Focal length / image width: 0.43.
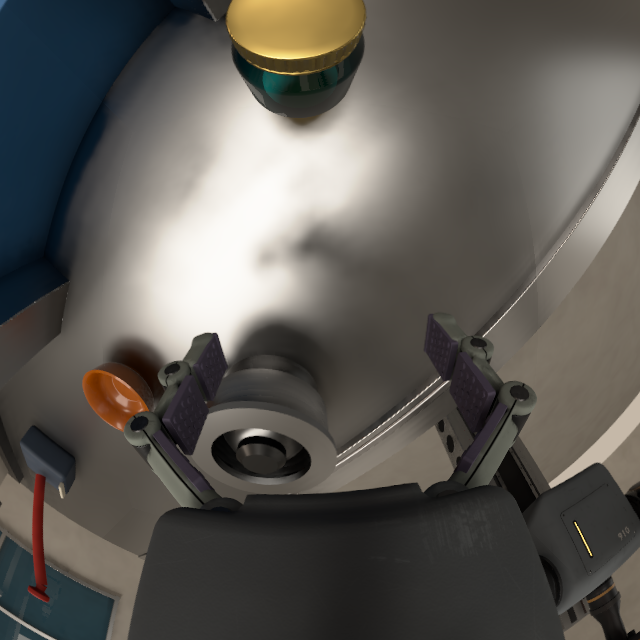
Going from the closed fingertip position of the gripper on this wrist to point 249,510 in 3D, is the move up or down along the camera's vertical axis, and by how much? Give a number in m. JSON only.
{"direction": "down", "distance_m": 0.028}

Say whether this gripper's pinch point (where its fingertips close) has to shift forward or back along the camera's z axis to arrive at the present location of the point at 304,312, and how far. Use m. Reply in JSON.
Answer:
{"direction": "forward", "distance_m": 0.088}

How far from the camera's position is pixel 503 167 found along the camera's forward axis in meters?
0.173

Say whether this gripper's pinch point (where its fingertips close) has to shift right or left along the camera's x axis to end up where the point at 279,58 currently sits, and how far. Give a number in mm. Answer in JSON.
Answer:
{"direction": "left", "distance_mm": 18}

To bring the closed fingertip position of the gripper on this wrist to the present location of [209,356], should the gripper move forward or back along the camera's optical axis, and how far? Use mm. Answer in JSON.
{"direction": "back", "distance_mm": 18}

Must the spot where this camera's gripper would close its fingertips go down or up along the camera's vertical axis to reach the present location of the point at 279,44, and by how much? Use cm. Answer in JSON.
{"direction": "up", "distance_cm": 12.3}

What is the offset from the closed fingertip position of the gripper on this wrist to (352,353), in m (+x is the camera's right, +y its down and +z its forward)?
(0.027, 0.020, 0.108)

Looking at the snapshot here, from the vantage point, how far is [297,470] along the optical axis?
22.6cm

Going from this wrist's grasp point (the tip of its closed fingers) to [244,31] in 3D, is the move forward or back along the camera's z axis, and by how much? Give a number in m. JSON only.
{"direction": "back", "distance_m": 0.072}

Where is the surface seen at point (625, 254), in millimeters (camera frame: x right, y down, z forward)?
(2147, -460, 1050)

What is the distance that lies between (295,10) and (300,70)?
3.1 cm

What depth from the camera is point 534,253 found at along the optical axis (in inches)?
8.19

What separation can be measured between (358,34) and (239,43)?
5.0cm

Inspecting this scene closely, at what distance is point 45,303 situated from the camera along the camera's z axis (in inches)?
6.67

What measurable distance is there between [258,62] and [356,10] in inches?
1.97

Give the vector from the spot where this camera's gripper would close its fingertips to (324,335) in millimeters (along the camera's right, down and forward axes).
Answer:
(2, 3, 99)

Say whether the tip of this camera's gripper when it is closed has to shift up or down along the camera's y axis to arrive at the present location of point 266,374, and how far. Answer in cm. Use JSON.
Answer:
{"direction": "down", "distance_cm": 3.1}

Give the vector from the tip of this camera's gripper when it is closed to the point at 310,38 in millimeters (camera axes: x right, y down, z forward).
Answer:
(-6, -126, -68)

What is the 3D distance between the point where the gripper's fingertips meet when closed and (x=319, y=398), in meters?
0.101

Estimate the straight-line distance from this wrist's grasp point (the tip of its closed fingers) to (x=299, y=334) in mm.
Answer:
99
